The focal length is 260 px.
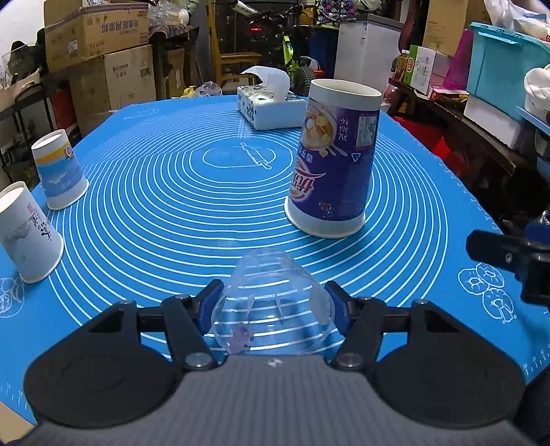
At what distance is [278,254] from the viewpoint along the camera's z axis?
0.196 meters

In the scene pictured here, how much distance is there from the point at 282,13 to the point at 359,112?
1.520m

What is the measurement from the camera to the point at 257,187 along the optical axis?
10.79 inches

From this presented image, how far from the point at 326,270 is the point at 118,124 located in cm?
50.7

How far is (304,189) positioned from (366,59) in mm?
1428

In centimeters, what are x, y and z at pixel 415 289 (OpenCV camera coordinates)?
(11.3, 5.3, 18.0)

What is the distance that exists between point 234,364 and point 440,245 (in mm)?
238

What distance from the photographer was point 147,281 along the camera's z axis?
177 mm

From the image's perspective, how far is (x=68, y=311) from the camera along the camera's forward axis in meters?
0.145

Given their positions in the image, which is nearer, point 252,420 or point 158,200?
point 252,420

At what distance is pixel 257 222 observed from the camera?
23.3cm

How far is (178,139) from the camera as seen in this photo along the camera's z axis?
370 mm

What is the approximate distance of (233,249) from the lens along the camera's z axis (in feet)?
0.680

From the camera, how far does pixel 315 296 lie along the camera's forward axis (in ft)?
0.519

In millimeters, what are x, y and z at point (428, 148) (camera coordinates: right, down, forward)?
(622, -307, 877)

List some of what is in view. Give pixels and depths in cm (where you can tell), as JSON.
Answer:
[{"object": "tall purple cup", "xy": [331, 161], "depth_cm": 18.1}, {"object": "blue mat", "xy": [172, 219], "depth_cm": 23.1}, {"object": "clear cup", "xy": [271, 308]}]

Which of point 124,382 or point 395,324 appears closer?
point 124,382
